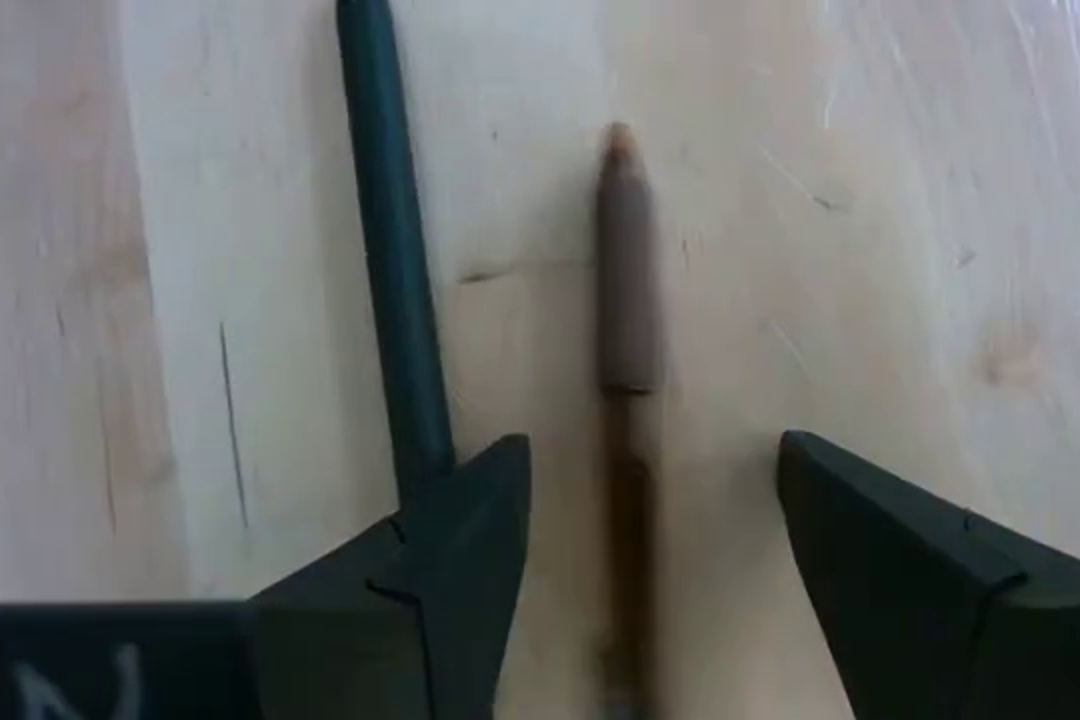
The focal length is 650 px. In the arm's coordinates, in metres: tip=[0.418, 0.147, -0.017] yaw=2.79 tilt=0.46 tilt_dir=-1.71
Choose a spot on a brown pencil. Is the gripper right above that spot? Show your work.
Brown pencil: pixel (627, 301)
Going straight down, the gripper lands at: (671, 468)
Error right in the image ≈ -0.008 m
Error up in the image ≈ 0.030 m
Image right, in the arm's axes = (cos(yaw), sin(yaw)) = (cos(2.79), sin(2.79)) = (-0.939, 0.344)
Image up, in the arm's axes = (-sin(yaw), cos(yaw)) = (-0.344, -0.939)
Move = error right · image right + error up · image up = -0.008 · (-0.939, 0.344) + 0.030 · (-0.344, -0.939) = (-0.003, -0.031) m
Goal = tip + move = (0.418, 0.147) + (-0.003, -0.031) = (0.415, 0.116) m
Distance to move = √((-0.003)² + (-0.031)²) = 0.031 m
Lined up (within 0.02 m)? 0.031 ≥ 0.02, so no
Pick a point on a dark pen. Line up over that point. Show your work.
Dark pen: pixel (399, 281)
Going straight down, the gripper lands at: (671, 468)
Error right in the image ≈ -0.048 m
Error up in the image ≈ 0.033 m
Image right, in the arm's axes = (cos(yaw), sin(yaw)) = (cos(2.79), sin(2.79)) = (-0.939, 0.344)
Image up, in the arm's axes = (-sin(yaw), cos(yaw)) = (-0.344, -0.939)
Move = error right · image right + error up · image up = -0.048 · (-0.939, 0.344) + 0.033 · (-0.344, -0.939) = (0.034, -0.047) m
Goal = tip + move = (0.418, 0.147) + (0.034, -0.047) = (0.452, 0.100) m
Distance to move = √(0.034² + (-0.047)²) = 0.058 m
Lined up already (within 0.02 m)? 0.058 ≥ 0.02, so no
